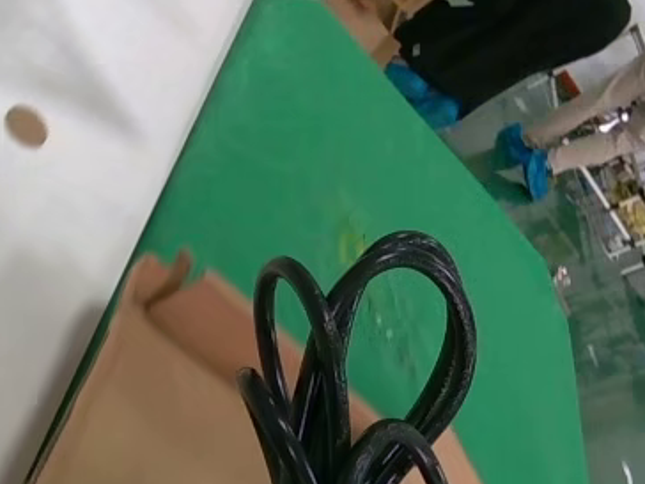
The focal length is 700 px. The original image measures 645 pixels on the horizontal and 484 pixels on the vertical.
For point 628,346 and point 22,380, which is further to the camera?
point 628,346

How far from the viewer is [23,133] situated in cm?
38.1

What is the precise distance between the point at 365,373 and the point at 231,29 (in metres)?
0.314

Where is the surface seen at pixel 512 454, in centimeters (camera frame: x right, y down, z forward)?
(18.1, 20.4, 67.2)

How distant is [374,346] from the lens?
0.565 meters

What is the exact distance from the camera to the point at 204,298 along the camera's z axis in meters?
0.367

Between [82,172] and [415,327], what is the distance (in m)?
0.338

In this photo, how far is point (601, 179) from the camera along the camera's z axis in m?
4.472

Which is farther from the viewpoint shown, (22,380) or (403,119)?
(403,119)

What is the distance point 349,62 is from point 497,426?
39.8 centimetres

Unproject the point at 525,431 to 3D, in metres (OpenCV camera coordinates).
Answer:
(0.204, 0.192, 0.711)

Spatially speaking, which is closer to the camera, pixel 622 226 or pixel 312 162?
pixel 312 162

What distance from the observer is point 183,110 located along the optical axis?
0.505 m

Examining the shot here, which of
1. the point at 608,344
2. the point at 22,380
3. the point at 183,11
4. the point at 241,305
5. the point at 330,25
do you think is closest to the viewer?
the point at 22,380

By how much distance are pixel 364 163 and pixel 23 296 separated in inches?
15.81

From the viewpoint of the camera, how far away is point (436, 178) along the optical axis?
799 millimetres

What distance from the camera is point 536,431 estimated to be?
72.9cm

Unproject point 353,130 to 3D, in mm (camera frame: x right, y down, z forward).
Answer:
(29, -109, 691)

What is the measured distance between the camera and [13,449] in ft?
0.988

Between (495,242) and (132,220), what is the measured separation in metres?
0.545

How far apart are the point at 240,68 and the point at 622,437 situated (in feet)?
11.134

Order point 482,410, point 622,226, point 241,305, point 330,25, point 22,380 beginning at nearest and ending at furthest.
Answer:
point 22,380 < point 241,305 < point 482,410 < point 330,25 < point 622,226

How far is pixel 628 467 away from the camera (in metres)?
3.310
